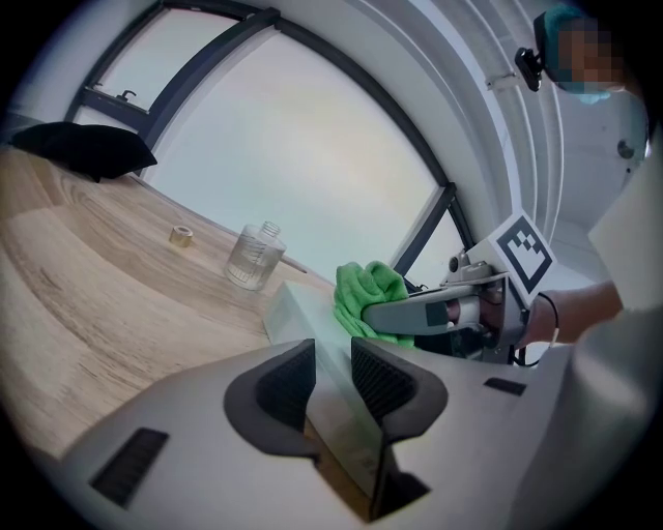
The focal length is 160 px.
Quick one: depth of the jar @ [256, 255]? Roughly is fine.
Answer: 19 cm.
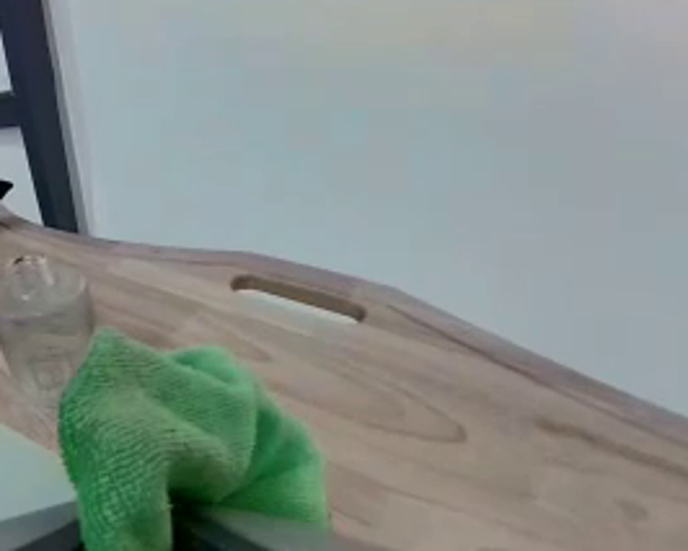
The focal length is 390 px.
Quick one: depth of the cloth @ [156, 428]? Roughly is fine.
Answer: 7 cm.
